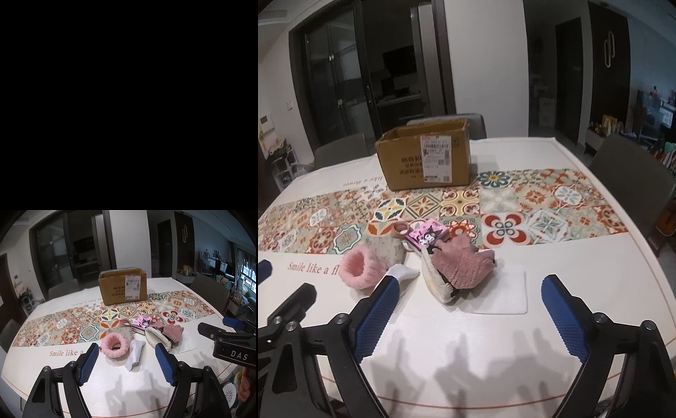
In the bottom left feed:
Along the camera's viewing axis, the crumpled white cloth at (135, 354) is 24cm out.
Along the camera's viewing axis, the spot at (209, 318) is 35cm out.
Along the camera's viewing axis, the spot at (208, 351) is 24cm out.
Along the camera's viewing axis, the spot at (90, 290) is 73cm out.
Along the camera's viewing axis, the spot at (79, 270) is 288cm out.
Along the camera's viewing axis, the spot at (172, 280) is 76cm out.
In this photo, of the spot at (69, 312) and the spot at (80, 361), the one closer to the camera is the spot at (80, 361).
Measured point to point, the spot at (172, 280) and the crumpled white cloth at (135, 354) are 77cm apart.
